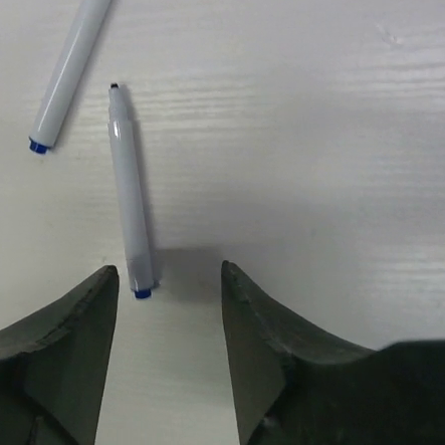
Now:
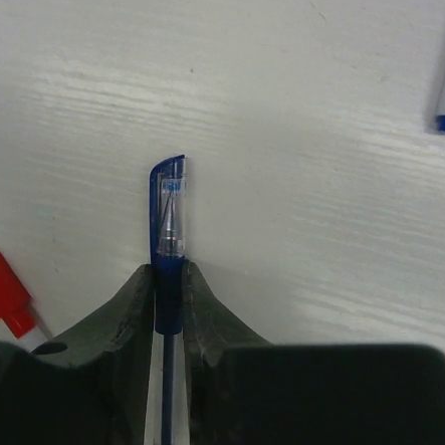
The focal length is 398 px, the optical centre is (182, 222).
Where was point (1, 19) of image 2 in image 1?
out of view
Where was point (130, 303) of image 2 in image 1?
on the gripper
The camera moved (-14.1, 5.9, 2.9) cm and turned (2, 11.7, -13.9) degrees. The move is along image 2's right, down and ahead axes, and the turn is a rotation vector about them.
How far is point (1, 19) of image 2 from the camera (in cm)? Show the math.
Match in image 1: out of view, so can't triangulate
Depth by eye ≈ 14.4 cm
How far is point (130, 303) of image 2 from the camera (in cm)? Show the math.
Match in image 1: it moves with the camera, so can't triangulate
Depth by eye ≈ 10.2 cm
